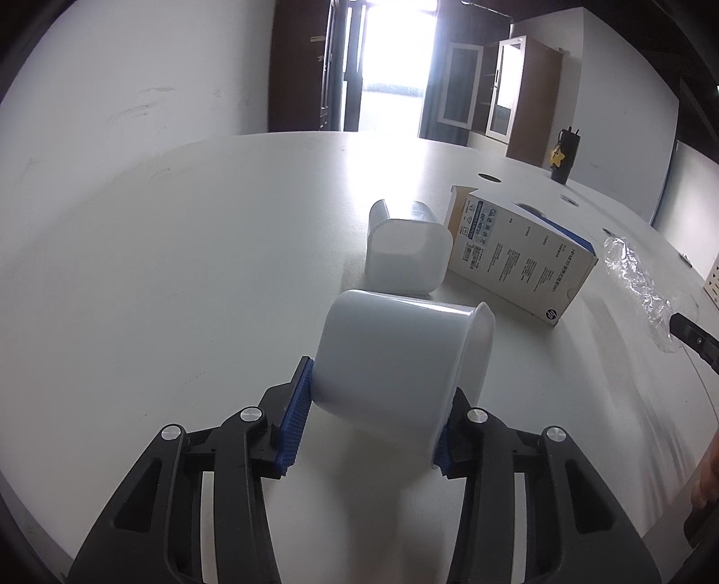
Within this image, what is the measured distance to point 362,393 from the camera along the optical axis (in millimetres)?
92

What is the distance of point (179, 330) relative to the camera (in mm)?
165

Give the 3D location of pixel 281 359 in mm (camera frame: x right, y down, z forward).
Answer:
(-49, 38, 159)

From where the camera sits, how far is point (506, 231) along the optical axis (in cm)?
19.5

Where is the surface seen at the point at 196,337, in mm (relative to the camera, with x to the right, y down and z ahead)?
(-115, 28, 163)

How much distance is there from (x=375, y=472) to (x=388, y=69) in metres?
3.585

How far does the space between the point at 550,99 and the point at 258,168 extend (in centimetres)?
247.6

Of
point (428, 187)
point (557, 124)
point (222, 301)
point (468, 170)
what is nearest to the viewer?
point (222, 301)

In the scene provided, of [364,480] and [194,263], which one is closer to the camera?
[364,480]

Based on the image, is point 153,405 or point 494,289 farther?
point 494,289

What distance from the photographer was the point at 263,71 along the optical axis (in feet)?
4.784

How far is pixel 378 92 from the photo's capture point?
8.605 feet

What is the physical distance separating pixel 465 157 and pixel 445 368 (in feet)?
2.817

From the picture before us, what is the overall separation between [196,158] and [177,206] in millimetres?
395

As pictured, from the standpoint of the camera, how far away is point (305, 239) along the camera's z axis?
267 millimetres

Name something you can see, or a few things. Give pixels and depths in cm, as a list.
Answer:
- white plastic cup (400,360): 8.9 cm
- white-and-blue carton (521,260): 19.6 cm
- tabletop (180,269): 21.7 cm

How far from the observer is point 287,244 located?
10.15 inches

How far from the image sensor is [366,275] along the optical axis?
209 millimetres
